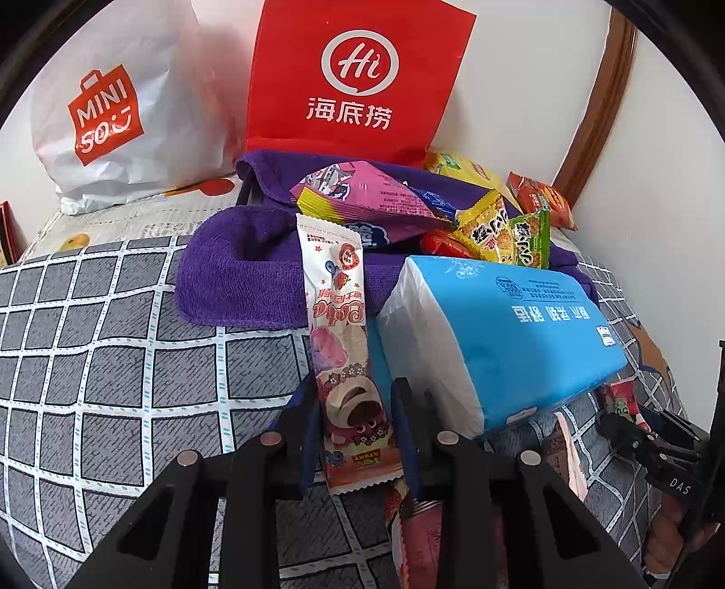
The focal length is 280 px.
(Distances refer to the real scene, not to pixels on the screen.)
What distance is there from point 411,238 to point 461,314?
0.333 ft

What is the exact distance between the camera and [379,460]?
103 mm

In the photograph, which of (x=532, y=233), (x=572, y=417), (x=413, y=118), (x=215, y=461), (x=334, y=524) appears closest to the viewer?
(x=215, y=461)

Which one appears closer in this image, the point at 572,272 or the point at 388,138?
the point at 572,272

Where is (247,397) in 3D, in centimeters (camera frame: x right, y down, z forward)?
(-5.1, 3.9, 11.9)

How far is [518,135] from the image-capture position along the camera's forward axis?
0.405m

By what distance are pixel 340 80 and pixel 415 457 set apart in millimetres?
327

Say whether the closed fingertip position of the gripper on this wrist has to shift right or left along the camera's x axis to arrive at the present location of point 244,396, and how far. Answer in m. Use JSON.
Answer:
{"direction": "left", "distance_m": 0.053}

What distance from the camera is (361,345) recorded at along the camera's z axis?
0.365ft

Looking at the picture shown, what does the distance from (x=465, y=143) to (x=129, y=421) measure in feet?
1.868

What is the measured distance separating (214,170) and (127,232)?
0.431ft

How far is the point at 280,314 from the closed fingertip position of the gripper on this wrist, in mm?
53

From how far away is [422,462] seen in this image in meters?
0.070

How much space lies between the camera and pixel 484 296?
0.113m

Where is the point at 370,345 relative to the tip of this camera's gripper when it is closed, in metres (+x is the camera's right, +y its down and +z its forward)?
(0.008, -0.018, 0.023)

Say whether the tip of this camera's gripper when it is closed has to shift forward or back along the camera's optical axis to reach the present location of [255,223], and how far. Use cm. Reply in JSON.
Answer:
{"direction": "forward", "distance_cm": 3.8}

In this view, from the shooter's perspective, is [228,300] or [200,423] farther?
[228,300]

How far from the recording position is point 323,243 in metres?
0.119

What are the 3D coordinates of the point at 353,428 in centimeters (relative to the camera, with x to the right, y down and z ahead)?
(-0.2, 4.4, 10.3)

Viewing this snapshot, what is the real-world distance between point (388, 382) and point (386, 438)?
1.51 inches

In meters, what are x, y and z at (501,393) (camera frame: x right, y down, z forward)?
(0.051, 0.028, 0.085)

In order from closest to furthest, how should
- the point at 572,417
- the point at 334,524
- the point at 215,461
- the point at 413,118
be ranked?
1. the point at 215,461
2. the point at 334,524
3. the point at 572,417
4. the point at 413,118

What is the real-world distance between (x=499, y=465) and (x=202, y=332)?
0.148m

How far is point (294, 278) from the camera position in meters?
0.130

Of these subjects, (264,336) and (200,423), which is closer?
(200,423)

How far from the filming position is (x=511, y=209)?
1.055 feet

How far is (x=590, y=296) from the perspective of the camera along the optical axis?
8.41 inches
